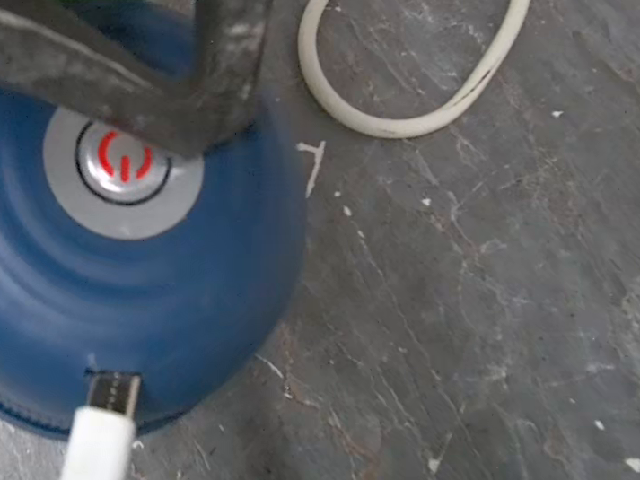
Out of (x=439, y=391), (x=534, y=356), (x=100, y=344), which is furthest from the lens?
(x=534, y=356)

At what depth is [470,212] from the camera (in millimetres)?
280

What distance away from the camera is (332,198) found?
255 mm

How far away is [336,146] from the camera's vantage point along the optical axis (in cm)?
26.3

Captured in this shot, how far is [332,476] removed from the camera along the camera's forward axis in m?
0.225

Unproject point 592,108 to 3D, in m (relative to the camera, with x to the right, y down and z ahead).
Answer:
(0.108, -0.054, 0.323)

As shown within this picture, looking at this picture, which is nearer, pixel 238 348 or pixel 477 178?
pixel 238 348

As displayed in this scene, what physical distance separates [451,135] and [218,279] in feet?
0.665

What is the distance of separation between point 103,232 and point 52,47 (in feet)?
0.099

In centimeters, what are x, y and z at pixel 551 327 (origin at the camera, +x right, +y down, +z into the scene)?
(8.0, 3.1, 28.0)

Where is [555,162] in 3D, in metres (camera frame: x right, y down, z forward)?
(0.089, -0.031, 0.305)

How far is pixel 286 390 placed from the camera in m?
0.225

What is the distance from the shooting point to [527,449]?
10.25 inches

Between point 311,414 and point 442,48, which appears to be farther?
point 442,48

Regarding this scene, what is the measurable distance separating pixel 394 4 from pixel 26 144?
0.771 feet

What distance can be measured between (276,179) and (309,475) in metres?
0.138

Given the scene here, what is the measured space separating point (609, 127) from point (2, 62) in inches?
11.73

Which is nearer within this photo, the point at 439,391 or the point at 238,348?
the point at 238,348

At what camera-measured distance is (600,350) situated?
0.941 ft

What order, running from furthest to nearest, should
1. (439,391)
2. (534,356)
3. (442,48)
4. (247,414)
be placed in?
(442,48)
(534,356)
(439,391)
(247,414)

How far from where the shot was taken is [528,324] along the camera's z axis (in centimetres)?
27.6

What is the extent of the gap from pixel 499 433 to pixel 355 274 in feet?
0.234

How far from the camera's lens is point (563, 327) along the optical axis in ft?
0.927
